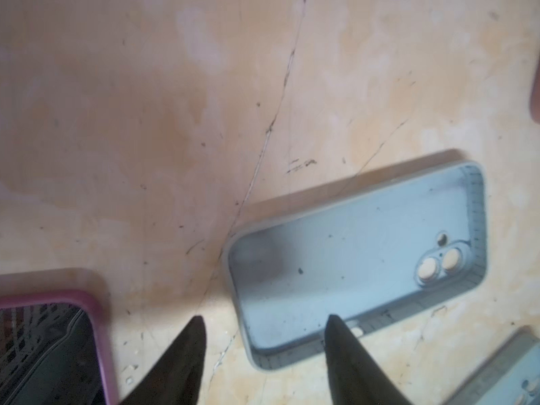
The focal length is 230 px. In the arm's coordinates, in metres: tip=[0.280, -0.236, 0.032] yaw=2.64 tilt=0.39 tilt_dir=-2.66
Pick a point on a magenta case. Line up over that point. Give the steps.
Magenta case: pixel (16, 350)
Where the gripper would land: (252, 298)
Offset right in the picture ~ -0.095 m
Offset up in the picture ~ -0.003 m
Picture right, in the arm's axes = (cos(yaw), sin(yaw)) = (cos(2.64), sin(2.64)) = (-0.877, 0.481)
Picture up, in the arm's axes = (-sin(yaw), cos(yaw)) = (-0.481, -0.877)
Move = offset right * picture right + offset up * picture up = -0.095 * (-0.877, 0.481) + (-0.003) * (-0.481, -0.877) = (0.085, -0.043) m
Goal = tip + move = (0.280, -0.236) + (0.085, -0.043) = (0.365, -0.279) m
Distance to move = sqrt(0.085**2 + (-0.043)**2) = 0.095 m
Lined up before moving (within 0.02 m)? 0.095 >= 0.02, so no
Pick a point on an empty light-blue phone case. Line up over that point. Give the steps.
Empty light-blue phone case: pixel (356, 259)
Where the gripper would land: (252, 298)
Offset right in the picture ~ 0.059 m
Offset up in the picture ~ 0.015 m
Picture right, in the arm's axes = (cos(yaw), sin(yaw)) = (cos(2.64), sin(2.64)) = (-0.877, 0.481)
Picture up, in the arm's axes = (-sin(yaw), cos(yaw)) = (-0.481, -0.877)
Move = offset right * picture right + offset up * picture up = 0.059 * (-0.877, 0.481) + 0.015 * (-0.481, -0.877) = (-0.059, 0.015) m
Goal = tip + move = (0.280, -0.236) + (-0.059, 0.015) = (0.221, -0.221) m
Distance to move = sqrt((-0.059)**2 + 0.015**2) = 0.061 m
Lined up before moving (within 0.02 m)? 0.061 >= 0.02, so no
